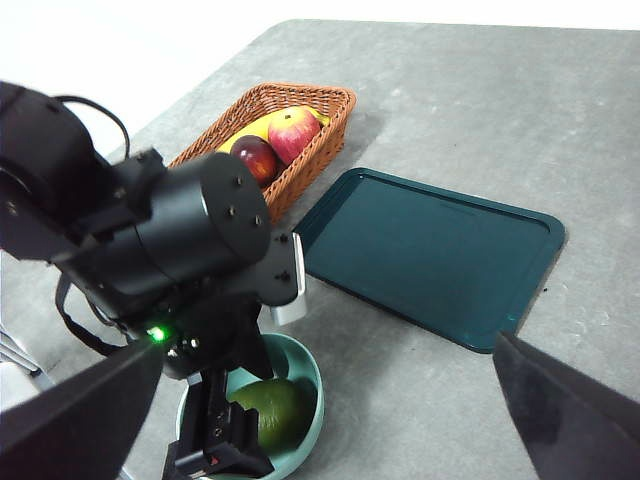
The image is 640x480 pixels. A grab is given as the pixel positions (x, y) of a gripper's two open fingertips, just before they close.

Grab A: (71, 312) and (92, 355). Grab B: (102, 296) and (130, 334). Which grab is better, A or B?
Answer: A

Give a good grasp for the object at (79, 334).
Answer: [[70, 348], [96, 318]]

